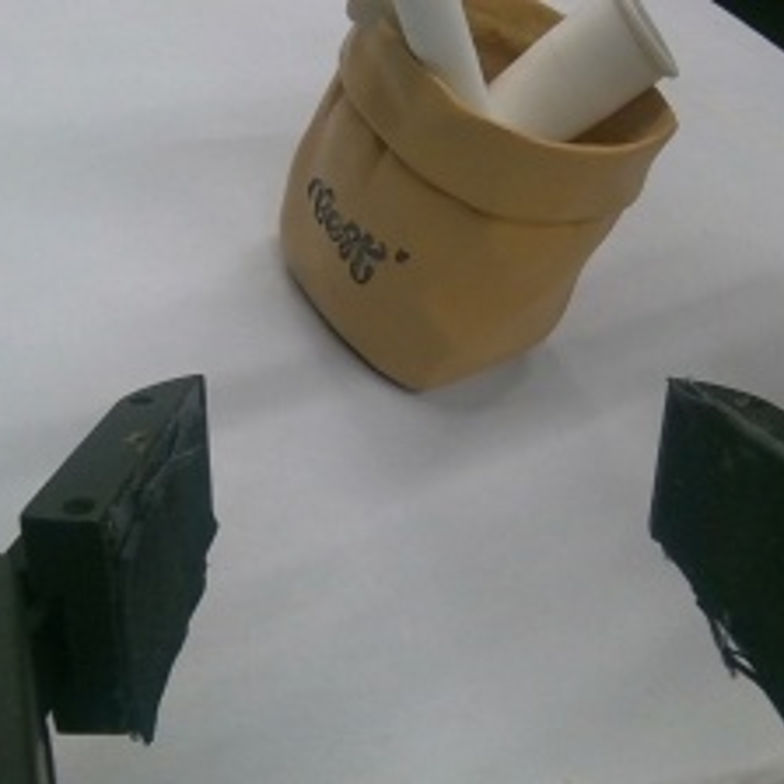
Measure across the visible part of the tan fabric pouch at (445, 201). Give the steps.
Physical size ≈ 7.8 cm
Edge pixels: (302, 137), (583, 263)
Apparent size = √((583 - 302)² + (263 - 137)²) = 308 px
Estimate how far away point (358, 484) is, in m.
0.181
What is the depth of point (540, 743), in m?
0.152
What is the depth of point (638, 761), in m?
0.155
